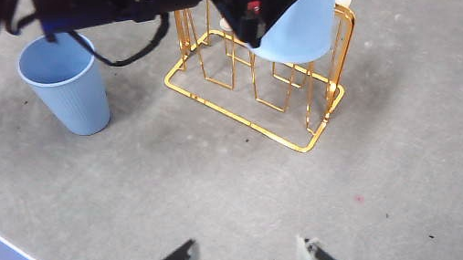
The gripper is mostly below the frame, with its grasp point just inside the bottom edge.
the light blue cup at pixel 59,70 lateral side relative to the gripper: Left
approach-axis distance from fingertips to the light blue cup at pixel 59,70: 386 mm
